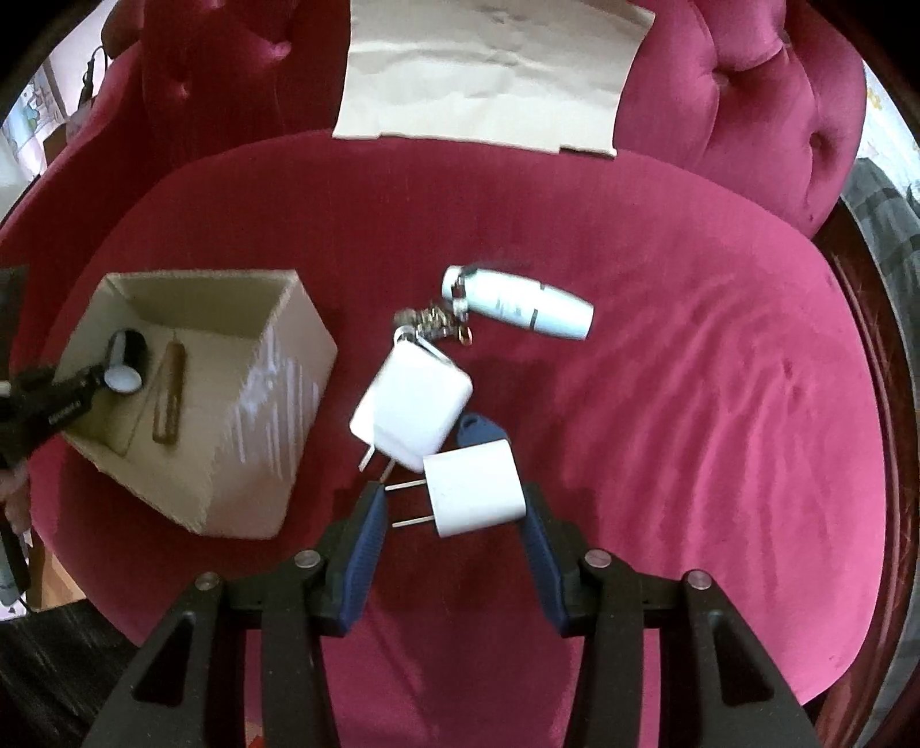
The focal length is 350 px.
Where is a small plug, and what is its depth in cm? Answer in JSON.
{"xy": [475, 489], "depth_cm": 11.0}
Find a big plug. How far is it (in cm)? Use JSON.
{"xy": [410, 412], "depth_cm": 16.3}
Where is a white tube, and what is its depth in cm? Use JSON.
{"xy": [518, 300], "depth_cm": 18.7}
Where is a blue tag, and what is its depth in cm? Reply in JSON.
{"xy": [480, 429], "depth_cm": 18.2}
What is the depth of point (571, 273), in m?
0.22
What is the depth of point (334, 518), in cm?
16.9
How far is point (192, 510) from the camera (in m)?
0.16
